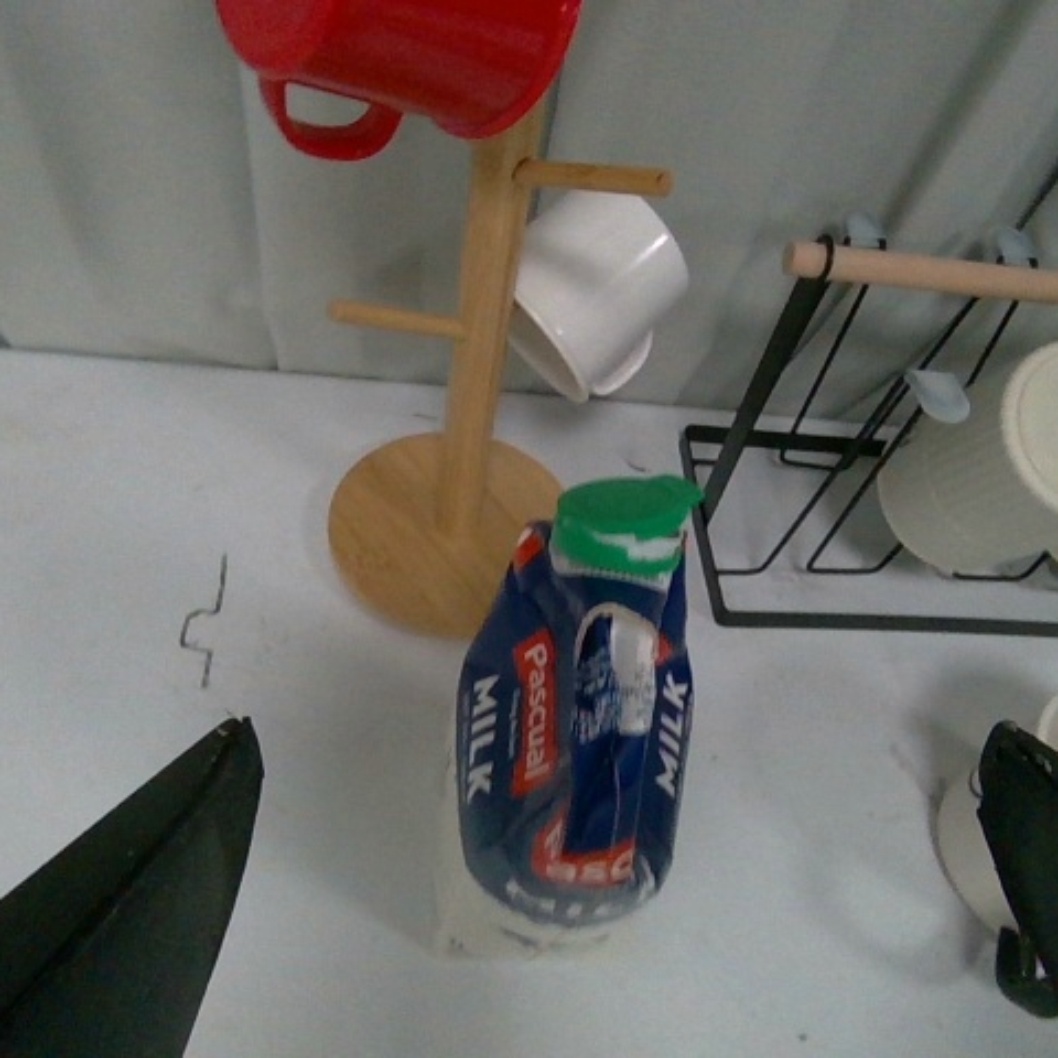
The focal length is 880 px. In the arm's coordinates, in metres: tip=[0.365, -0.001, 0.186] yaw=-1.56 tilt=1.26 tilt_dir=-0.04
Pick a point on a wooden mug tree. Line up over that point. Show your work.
Wooden mug tree: at (428, 512)
Going straight down, the gripper lands: below the image
Gap right in the image ≈ -0.018 m
Gap up in the image ≈ 0.255 m
Image right, in the arm's axes = (cos(yaw), sin(yaw)) = (cos(-1.56), sin(-1.56)) = (0.011, -1.000)
Image up, in the arm's axes = (-sin(yaw), cos(yaw)) = (1.000, 0.011)
Move = gap right * image right + gap up * image up = -0.018 * (0.011, -1.000) + 0.255 * (1.000, 0.011) = (0.255, 0.021) m
New position = tip + move = (0.365, -0.001) + (0.255, 0.021) = (0.620, 0.020) m
Distance to move = sqrt(0.255^2 + 0.021^2) = 0.256 m
Lined up before the move (within 0.02 m)? 0.256 >= 0.02, so no
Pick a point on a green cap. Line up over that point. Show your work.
Green cap: at (616, 523)
Going straight down, the gripper lands: below the image
Gap right in the image ≈ 0.020 m
Gap up in the image ≈ 0.083 m
Image right, in the arm's axes = (cos(yaw), sin(yaw)) = (cos(-1.56), sin(-1.56)) = (0.011, -1.000)
Image up, in the arm's axes = (-sin(yaw), cos(yaw)) = (1.000, 0.011)
Move = gap right * image right + gap up * image up = 0.020 * (0.011, -1.000) + 0.083 * (1.000, 0.011) = (0.083, -0.019) m
New position = tip + move = (0.365, -0.001) + (0.083, -0.019) = (0.448, -0.020) m
Distance to move = sqrt(0.083^2 + (-0.019)^2) = 0.085 m
Lined up before the move (within 0.02 m)? 0.085 >= 0.02, so no
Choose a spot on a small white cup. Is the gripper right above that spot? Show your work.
Small white cup: at (600, 258)
Going straight down, the gripper lands: below the image
Gap right in the image ≈ 0.035 m
Gap up in the image ≈ 0.261 m
Image right, in the arm's axes = (cos(yaw), sin(yaw)) = (cos(-1.56), sin(-1.56)) = (0.011, -1.000)
Image up, in the arm's axes = (-sin(yaw), cos(yaw)) = (1.000, 0.011)
Move = gap right * image right + gap up * image up = 0.035 * (0.011, -1.000) + 0.261 * (1.000, 0.011) = (0.261, -0.032) m
New position = tip + move = (0.365, -0.001) + (0.261, -0.032) = (0.626, -0.033) m
Distance to move = sqrt(0.261^2 + (-0.032)^2) = 0.263 m
Lined up (within 0.02 m)? 0.263 >= 0.02, so no
